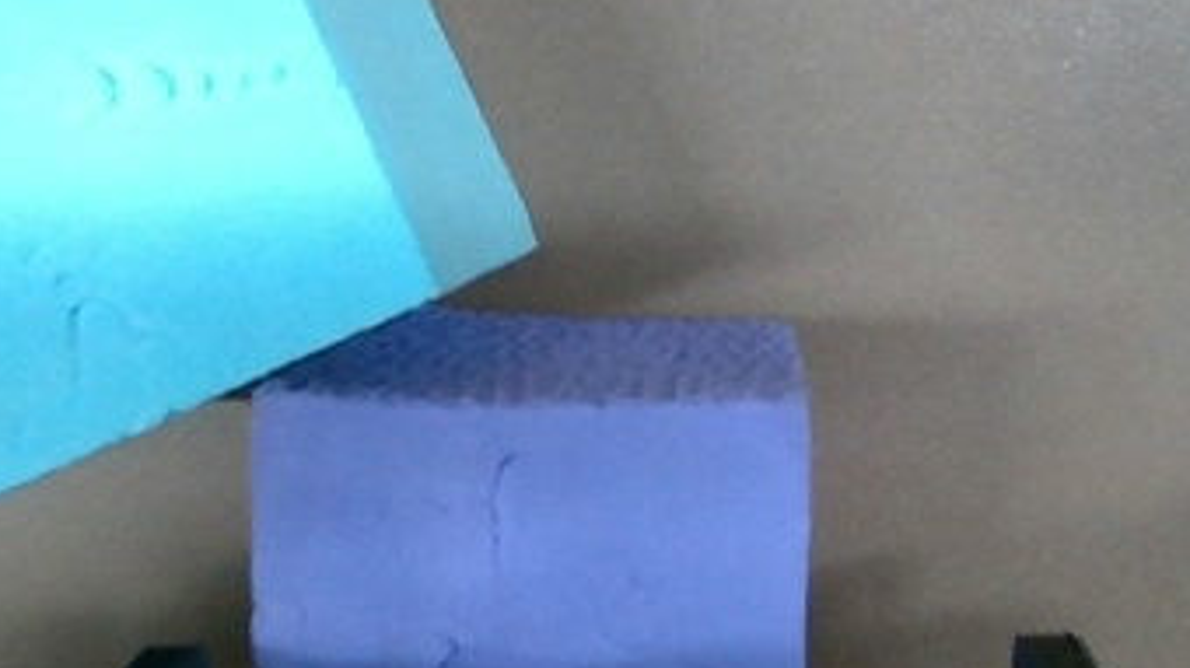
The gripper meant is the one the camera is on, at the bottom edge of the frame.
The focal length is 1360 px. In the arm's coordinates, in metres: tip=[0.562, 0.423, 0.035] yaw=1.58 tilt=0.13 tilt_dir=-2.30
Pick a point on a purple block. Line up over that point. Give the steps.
Purple block: pixel (533, 631)
Going straight down, the gripper lands at: (619, 655)
Error right in the image ≈ -0.005 m
Error up in the image ≈ 0.011 m
Image right, in the arm's axes = (cos(yaw), sin(yaw)) = (cos(1.58), sin(1.58)) = (-0.009, 1.000)
Image up, in the arm's axes = (-sin(yaw), cos(yaw)) = (-1.000, -0.009)
Move = error right * image right + error up * image up = -0.005 * (-0.009, 1.000) + 0.011 * (-1.000, -0.009) = (-0.011, -0.005) m
New position = tip + move = (0.562, 0.423) + (-0.011, -0.005) = (0.551, 0.418) m
Length of the move = sqrt((-0.011)^2 + (-0.005)^2) = 0.012 m
Lined up to begin with (within 0.02 m)? 0.012 < 0.02, so yes
